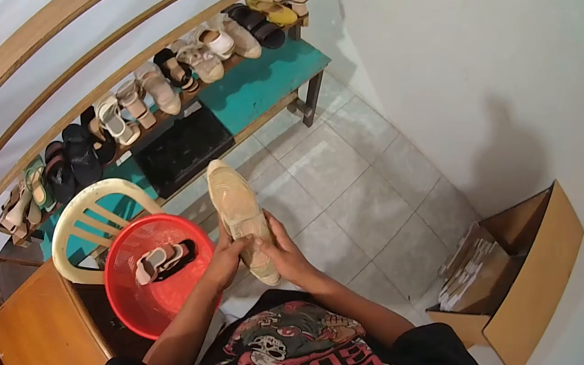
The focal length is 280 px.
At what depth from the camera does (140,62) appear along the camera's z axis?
2.052ft

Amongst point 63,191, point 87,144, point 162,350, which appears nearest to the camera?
point 162,350

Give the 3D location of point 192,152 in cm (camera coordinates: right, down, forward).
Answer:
(-37.1, -11.0, 99.7)

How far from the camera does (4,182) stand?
0.489 m

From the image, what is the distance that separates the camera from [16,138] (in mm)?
1067

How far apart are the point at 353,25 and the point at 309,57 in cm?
49.5

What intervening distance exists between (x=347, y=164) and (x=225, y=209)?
121.7 centimetres

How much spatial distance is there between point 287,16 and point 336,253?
1.176m

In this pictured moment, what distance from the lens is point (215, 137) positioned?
3.239 ft

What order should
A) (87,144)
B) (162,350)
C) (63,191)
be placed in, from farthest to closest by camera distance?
1. (87,144)
2. (63,191)
3. (162,350)

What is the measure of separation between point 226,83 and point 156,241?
74.1 cm

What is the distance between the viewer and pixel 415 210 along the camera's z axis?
1.578 meters

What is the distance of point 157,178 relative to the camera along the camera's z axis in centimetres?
121.8

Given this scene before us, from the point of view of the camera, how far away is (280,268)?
0.503m

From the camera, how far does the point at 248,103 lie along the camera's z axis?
1.078 meters

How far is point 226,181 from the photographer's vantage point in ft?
1.829

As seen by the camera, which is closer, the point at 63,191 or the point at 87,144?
the point at 63,191

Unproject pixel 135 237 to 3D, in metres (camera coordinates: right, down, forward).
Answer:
(-0.598, 0.232, 0.954)

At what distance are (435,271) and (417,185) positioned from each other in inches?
21.15

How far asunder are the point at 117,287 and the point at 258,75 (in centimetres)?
105.2

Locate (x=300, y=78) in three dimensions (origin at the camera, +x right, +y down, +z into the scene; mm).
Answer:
(43, -434, 1128)

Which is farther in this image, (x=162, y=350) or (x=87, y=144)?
(x=87, y=144)
